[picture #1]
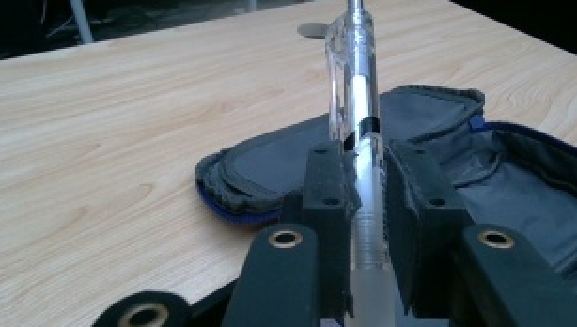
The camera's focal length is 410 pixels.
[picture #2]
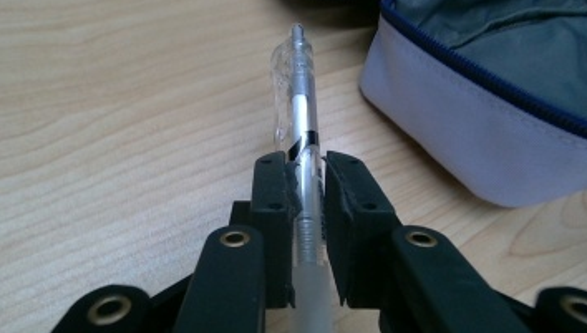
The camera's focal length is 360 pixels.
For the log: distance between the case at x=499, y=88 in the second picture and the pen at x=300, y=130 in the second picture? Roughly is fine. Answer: The actual distance between the case at x=499, y=88 in the second picture and the pen at x=300, y=130 in the second picture is close to 7 centimeters.
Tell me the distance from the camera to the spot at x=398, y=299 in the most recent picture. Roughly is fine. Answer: The spot at x=398, y=299 in the most recent picture has a depth from the camera of 7 centimeters.
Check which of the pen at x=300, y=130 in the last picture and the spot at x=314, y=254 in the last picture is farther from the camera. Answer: Measured from the camera, the farther of the pen at x=300, y=130 in the last picture and the spot at x=314, y=254 in the last picture is the pen at x=300, y=130 in the last picture.
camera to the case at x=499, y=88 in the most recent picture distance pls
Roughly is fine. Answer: In camera coordinates, the case at x=499, y=88 in the most recent picture has a depth of 12 centimeters.
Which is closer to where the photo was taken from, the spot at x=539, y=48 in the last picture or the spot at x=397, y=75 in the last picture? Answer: In the depth comparison of the spot at x=539, y=48 in the last picture and the spot at x=397, y=75 in the last picture, the closer one is the spot at x=397, y=75 in the last picture.
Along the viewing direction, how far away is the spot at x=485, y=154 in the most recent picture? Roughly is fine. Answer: Judging by eye, the spot at x=485, y=154 in the most recent picture is 13 centimeters from the camera.
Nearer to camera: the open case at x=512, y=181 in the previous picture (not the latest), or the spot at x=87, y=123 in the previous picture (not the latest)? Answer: Between the open case at x=512, y=181 in the previous picture (not the latest) and the spot at x=87, y=123 in the previous picture (not the latest), the one closer to the camera is the open case at x=512, y=181 in the previous picture (not the latest).
